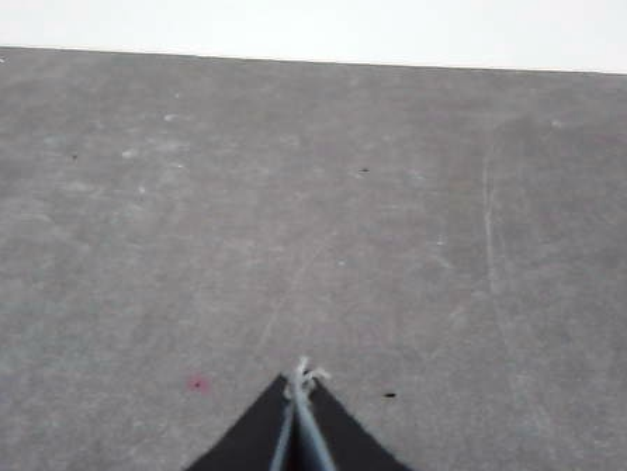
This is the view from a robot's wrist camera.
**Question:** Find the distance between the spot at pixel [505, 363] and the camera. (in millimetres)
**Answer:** 312 mm.

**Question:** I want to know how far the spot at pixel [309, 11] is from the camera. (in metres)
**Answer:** Its depth is about 0.713 m.

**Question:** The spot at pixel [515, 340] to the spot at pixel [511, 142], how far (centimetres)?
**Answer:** Approximately 27.0 cm.

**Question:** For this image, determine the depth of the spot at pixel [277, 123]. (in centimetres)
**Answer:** Looks like 56.5 cm.

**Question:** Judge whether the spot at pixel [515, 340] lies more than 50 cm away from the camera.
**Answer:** no

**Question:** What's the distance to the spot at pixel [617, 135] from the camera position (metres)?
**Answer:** I'd say 0.577 m.

